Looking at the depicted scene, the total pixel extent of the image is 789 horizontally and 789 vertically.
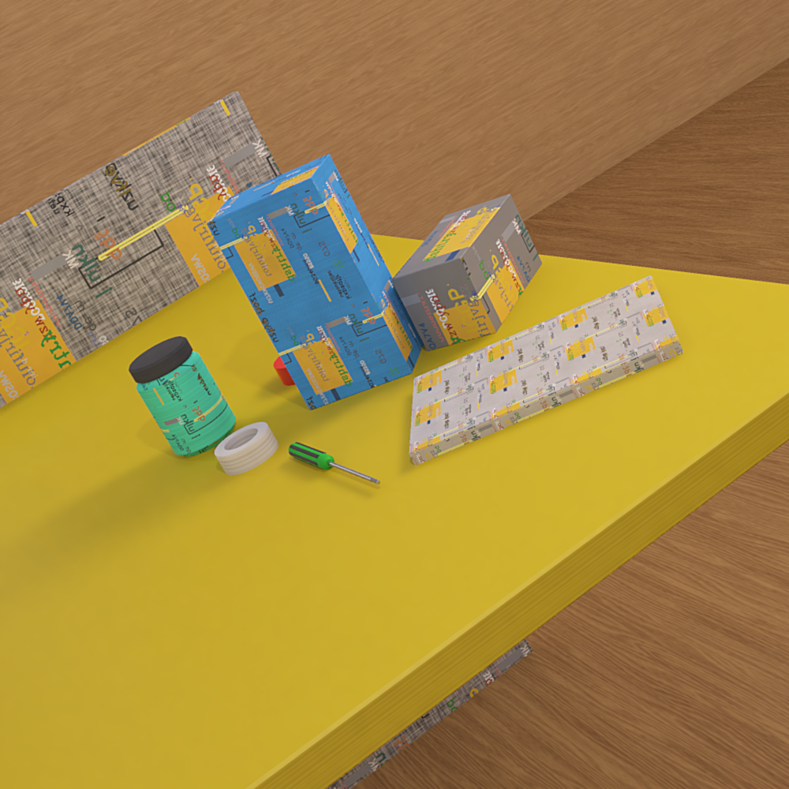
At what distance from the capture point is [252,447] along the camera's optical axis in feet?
3.681

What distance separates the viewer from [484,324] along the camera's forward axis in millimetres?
1141

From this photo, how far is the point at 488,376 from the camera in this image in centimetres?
103.6

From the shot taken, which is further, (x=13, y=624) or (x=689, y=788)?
(x=689, y=788)

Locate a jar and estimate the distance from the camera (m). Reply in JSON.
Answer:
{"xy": [182, 397], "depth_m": 1.193}

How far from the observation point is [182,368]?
1192mm

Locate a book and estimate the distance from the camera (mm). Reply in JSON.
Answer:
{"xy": [540, 368], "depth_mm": 1003}

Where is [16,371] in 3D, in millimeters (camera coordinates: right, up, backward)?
(-477, 29, -1724)

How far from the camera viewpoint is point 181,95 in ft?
12.121

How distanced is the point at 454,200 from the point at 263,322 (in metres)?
2.944

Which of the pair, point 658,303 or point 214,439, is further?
point 214,439

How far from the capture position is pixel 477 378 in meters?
1.043

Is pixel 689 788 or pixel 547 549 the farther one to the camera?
pixel 689 788

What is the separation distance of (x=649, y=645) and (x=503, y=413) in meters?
1.123

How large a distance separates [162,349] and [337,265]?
0.646ft

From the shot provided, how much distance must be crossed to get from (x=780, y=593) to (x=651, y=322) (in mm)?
1089

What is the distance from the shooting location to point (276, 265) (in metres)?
1.126

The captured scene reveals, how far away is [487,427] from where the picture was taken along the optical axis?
3.172 feet

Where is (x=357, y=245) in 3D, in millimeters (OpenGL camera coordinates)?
(-31, 123, -1128)
